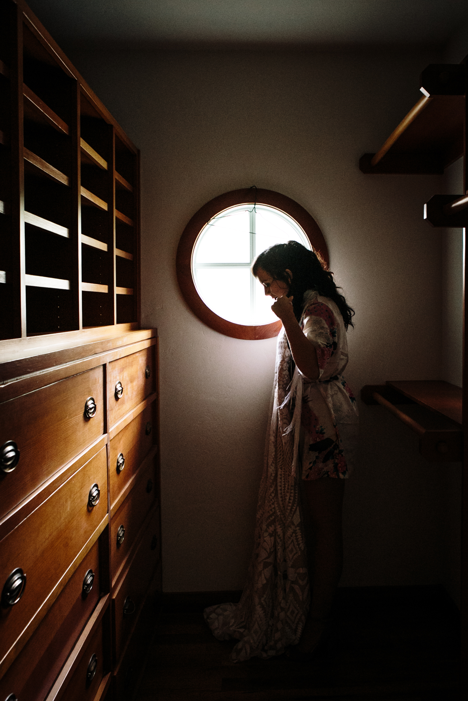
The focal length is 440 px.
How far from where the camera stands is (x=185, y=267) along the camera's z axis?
204 centimetres

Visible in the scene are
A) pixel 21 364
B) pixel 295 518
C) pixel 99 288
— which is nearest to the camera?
pixel 21 364

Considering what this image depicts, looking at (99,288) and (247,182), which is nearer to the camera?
(99,288)

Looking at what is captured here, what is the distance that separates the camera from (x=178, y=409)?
6.91 ft

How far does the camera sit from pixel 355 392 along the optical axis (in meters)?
2.12

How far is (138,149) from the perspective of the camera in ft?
6.66

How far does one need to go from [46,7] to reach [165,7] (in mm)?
468

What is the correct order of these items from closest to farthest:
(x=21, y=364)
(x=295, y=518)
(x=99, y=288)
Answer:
(x=21, y=364), (x=99, y=288), (x=295, y=518)

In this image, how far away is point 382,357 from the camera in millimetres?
2111

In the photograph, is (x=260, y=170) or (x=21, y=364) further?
(x=260, y=170)

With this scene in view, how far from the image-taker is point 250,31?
188 cm

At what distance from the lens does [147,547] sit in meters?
1.86

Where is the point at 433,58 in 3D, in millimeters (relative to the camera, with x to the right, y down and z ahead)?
(920, -1351, 2023)

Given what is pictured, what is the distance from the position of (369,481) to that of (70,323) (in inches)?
61.9

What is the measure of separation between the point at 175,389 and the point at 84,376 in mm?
957

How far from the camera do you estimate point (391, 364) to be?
212cm

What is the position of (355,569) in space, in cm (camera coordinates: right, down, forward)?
(59, 107, 214)

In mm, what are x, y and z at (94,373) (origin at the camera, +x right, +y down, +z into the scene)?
(-392, 64, 1236)

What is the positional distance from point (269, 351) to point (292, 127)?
1.05 meters

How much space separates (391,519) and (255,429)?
802 millimetres

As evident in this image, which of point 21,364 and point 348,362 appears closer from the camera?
point 21,364

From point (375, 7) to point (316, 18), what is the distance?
23 cm

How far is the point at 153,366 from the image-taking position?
79.8 inches
